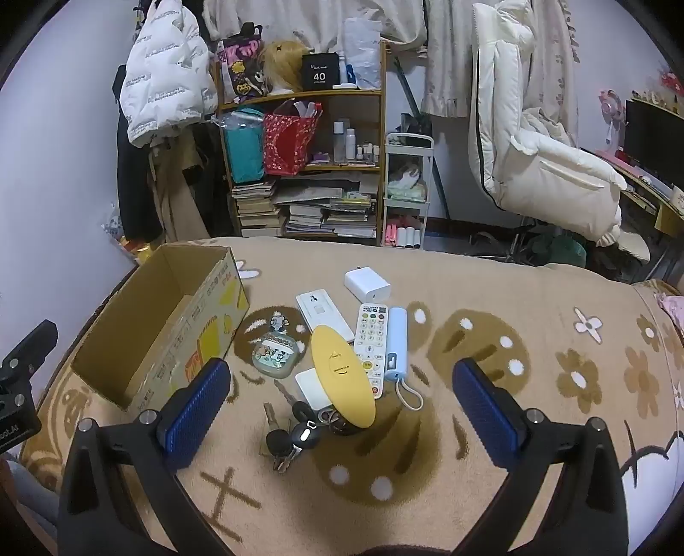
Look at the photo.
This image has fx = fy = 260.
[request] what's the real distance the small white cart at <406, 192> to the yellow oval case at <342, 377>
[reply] It's about 92 centimeters.
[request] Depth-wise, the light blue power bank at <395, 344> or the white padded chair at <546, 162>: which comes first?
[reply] Should be the light blue power bank.
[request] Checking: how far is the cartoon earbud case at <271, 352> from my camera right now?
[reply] 31 centimeters, roughly.
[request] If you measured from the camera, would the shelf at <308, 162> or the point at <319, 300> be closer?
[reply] The point at <319, 300> is nearer the lens.
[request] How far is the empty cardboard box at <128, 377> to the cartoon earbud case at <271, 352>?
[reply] Looks like 23 centimeters.
